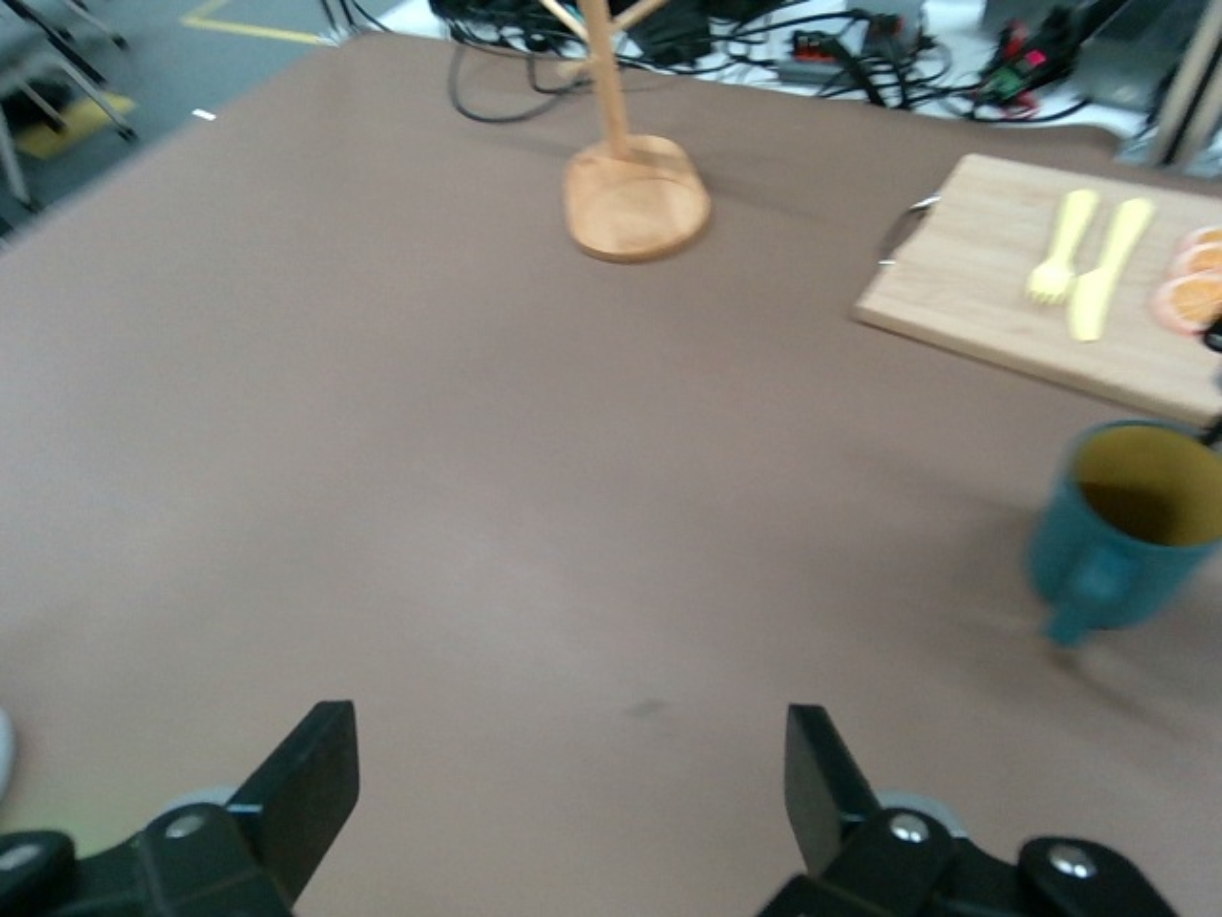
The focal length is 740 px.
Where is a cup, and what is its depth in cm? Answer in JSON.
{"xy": [1093, 543], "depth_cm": 37.4}
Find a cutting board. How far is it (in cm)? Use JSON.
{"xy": [951, 291], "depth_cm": 58.9}
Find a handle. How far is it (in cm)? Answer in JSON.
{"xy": [1079, 205], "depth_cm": 61.5}
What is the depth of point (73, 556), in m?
0.593
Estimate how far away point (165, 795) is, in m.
0.458
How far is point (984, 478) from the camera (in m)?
0.499
